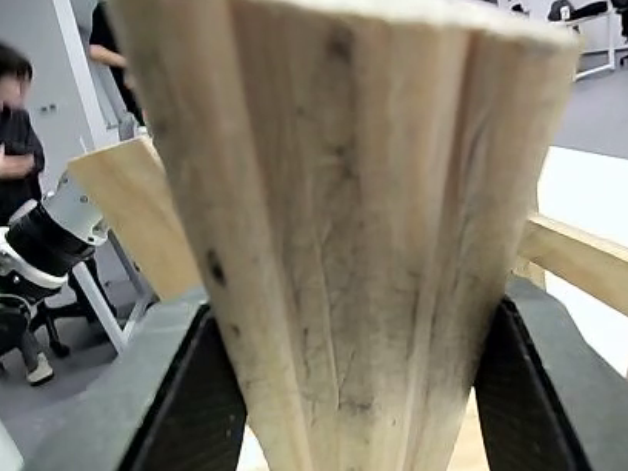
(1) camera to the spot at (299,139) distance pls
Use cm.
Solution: Roughly 5.4 cm.
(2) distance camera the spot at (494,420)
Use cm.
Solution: Roughly 7.4 cm.
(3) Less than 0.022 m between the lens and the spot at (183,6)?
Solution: No.
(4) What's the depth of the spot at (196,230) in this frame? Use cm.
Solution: Roughly 6.3 cm.
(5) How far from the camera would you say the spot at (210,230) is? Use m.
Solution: Roughly 0.062 m.
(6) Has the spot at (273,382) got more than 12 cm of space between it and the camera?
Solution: No.
